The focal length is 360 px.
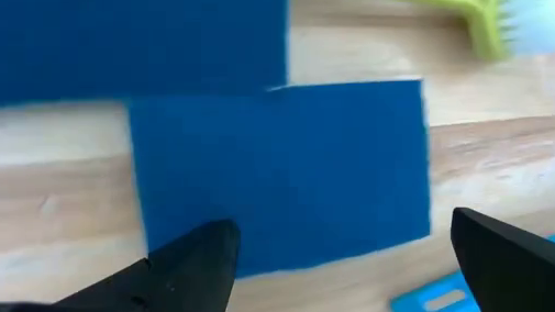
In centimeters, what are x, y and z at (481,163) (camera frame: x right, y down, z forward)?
(10.1, 0.3, 16.6)

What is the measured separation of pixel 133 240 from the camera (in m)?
0.132

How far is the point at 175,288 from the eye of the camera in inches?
2.71

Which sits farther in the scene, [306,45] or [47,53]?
[306,45]

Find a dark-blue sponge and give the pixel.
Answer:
[284,173]

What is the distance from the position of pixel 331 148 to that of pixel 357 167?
1.3 centimetres

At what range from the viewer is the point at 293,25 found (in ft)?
0.464

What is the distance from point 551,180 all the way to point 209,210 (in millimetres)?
176

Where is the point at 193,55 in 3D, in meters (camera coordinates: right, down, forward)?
(-0.026, -0.032, 0.117)

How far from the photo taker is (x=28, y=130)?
12.5cm

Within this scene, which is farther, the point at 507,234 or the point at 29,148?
the point at 29,148

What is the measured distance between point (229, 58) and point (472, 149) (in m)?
0.122

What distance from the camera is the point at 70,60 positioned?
11.1 cm

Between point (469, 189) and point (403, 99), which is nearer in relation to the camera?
point (403, 99)

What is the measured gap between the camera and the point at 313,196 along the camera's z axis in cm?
13.0

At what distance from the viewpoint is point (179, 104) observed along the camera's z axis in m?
0.118

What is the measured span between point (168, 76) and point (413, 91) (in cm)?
9.2

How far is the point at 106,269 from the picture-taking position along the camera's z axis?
0.431ft
